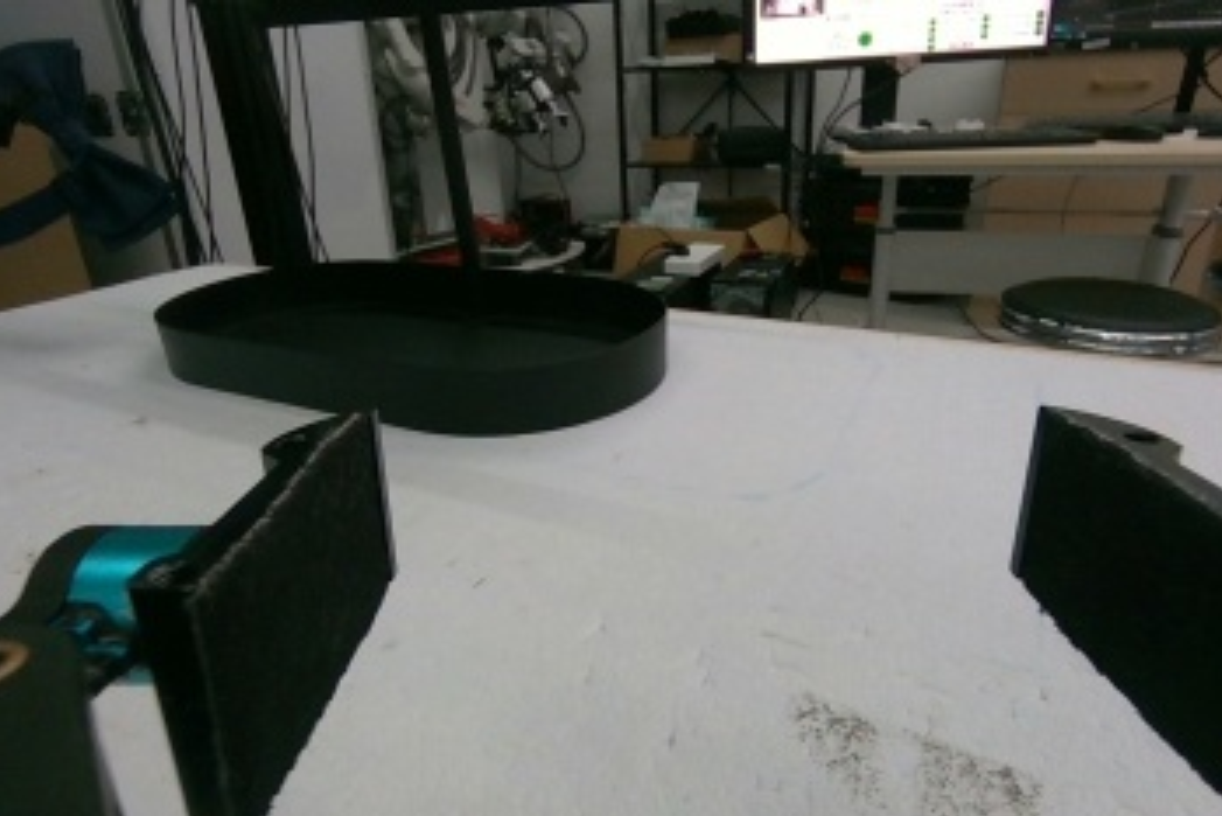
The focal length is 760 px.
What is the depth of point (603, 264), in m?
2.54
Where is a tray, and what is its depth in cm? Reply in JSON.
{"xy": [404, 369], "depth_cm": 31.7}
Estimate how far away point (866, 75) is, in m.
1.70
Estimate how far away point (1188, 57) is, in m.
1.52
